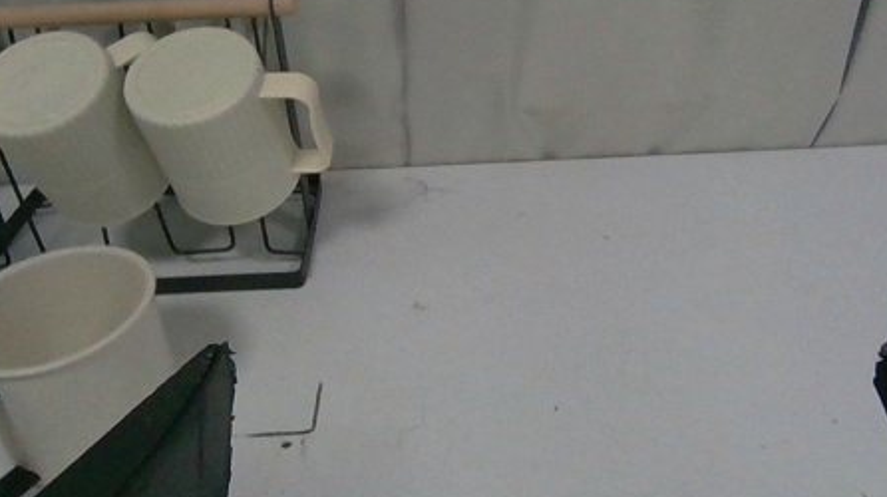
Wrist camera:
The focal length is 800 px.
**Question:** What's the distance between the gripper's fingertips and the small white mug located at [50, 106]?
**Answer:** About 39.6cm from the small white mug located at [50, 106].

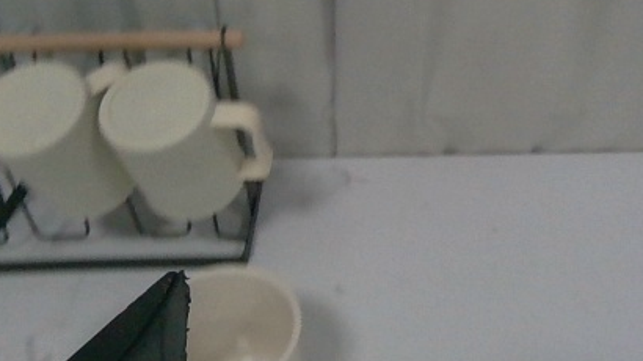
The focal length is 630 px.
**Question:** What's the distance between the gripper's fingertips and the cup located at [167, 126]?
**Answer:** About 33.1cm from the cup located at [167, 126].

